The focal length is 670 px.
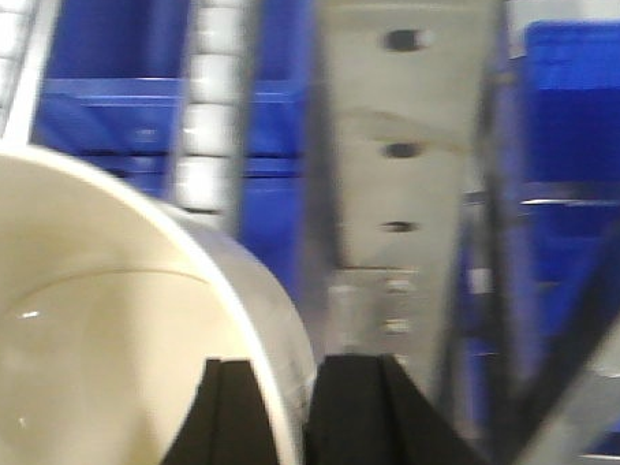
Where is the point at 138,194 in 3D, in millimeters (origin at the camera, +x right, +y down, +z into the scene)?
(-27, -6, 108)

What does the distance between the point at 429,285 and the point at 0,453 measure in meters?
0.219

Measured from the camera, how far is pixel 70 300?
0.178m

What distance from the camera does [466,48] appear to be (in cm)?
20.7

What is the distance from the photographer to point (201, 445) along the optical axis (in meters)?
0.089

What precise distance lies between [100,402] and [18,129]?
10.97 inches

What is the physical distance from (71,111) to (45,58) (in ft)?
1.154

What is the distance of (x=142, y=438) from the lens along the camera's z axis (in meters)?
0.172

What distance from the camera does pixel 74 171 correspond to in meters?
0.114

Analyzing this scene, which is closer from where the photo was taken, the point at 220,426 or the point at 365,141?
the point at 220,426

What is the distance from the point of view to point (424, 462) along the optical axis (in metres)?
0.084

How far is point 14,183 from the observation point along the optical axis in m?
0.130

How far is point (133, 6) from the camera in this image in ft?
2.883

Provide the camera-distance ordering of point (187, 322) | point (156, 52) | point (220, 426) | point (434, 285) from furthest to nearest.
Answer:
point (156, 52), point (434, 285), point (187, 322), point (220, 426)

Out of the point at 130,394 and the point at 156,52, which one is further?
the point at 156,52

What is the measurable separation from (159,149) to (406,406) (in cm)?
77.4

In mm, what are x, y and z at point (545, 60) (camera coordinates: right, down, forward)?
(305, -222, 882)

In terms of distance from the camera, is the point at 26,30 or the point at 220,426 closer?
the point at 220,426

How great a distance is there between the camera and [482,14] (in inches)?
7.67

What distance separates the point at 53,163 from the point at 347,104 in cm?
12.9

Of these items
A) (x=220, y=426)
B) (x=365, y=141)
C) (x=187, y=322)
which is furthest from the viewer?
(x=365, y=141)

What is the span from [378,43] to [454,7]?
24 mm

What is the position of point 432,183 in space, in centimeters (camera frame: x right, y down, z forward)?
(4.8, -1.9, 26.6)
